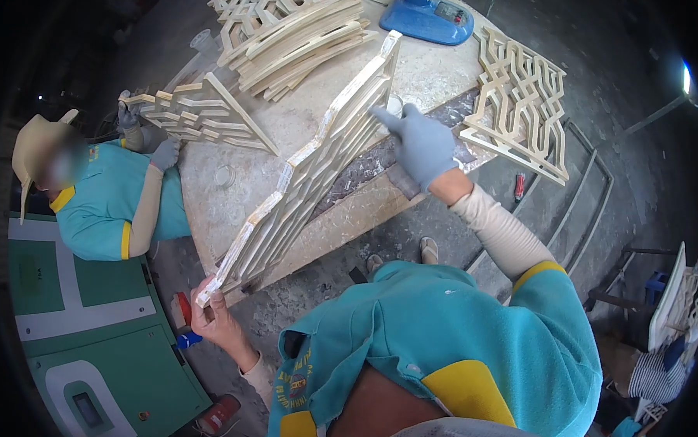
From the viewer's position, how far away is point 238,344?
0.928 ft

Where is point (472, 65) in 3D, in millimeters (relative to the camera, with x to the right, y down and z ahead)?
(359, -455, 525)

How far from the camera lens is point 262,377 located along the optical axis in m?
0.301

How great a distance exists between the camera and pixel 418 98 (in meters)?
0.550

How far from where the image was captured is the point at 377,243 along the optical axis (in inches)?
54.37

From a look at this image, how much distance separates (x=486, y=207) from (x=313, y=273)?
128.8 cm

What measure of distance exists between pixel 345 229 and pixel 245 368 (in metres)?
0.367

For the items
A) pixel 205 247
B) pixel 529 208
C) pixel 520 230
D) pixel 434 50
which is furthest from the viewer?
pixel 529 208

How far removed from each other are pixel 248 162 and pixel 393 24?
2.017 ft

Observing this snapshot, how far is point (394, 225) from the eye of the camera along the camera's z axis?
1.362 meters

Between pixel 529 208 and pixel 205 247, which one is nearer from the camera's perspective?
pixel 205 247

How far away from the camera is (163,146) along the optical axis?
21.26 inches

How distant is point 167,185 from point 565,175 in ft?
3.864

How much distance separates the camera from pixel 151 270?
1614 millimetres

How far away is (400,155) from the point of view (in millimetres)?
313

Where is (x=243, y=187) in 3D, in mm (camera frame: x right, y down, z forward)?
(-300, -90, 630)

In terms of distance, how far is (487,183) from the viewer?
4.220 ft

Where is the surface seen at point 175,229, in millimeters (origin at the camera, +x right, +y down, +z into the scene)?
(-631, 35, 697)

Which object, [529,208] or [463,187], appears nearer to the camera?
[463,187]

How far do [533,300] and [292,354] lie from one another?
0.310 meters

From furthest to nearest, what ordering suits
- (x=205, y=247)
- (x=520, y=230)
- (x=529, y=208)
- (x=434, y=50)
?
(x=529, y=208) → (x=205, y=247) → (x=434, y=50) → (x=520, y=230)

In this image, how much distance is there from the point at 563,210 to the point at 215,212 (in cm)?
190.7
